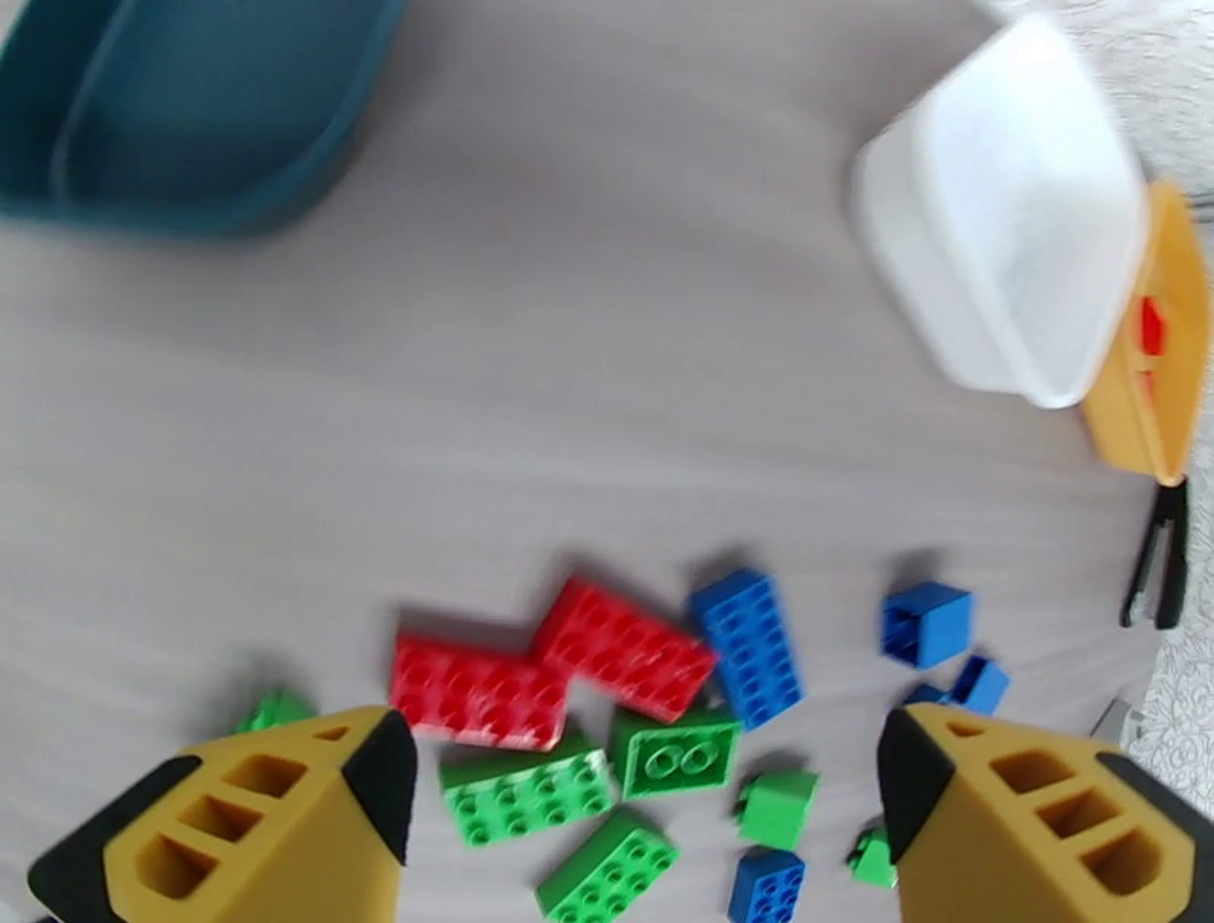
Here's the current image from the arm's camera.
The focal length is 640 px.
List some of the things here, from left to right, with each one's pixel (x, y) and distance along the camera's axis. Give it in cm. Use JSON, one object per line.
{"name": "red toy brick", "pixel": [452, 691], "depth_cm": 20.0}
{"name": "green toy brick", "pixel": [504, 796], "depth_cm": 21.0}
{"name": "green toy brick", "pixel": [627, 853], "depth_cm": 22.8}
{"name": "green toy brick", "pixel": [650, 758], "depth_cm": 22.9}
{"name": "red toy brick", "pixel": [654, 668], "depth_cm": 22.9}
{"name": "blue toy brick", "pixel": [738, 615], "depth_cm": 24.1}
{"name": "blue toy brick", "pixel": [768, 884], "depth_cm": 25.9}
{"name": "green toy brick", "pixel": [776, 806], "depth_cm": 25.5}
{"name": "green toy brick", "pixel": [870, 863], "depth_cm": 29.2}
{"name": "blue toy brick", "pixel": [927, 624], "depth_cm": 26.8}
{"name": "blue toy brick", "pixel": [981, 686], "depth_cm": 31.4}
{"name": "white plastic container", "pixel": [1005, 210], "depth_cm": 31.9}

